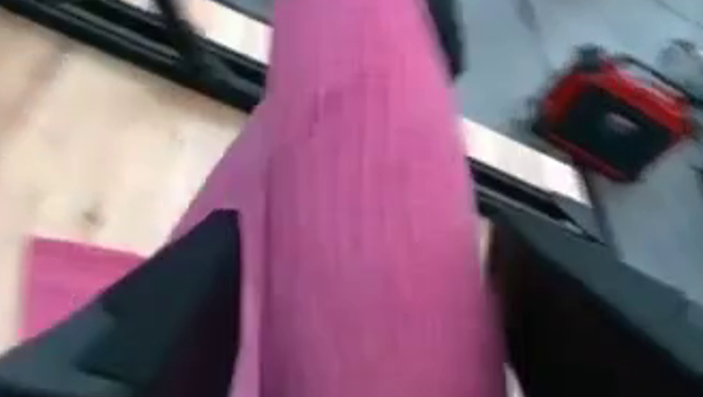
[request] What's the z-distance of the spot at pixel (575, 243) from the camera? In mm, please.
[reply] 93 millimetres
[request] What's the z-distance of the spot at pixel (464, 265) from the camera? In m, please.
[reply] 0.091 metres
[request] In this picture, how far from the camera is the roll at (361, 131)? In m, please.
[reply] 0.094 metres
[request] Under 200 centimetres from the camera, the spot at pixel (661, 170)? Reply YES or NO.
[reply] NO
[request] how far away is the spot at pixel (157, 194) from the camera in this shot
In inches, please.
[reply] 23.2 inches
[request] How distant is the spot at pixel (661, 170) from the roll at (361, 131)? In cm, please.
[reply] 333.2 centimetres
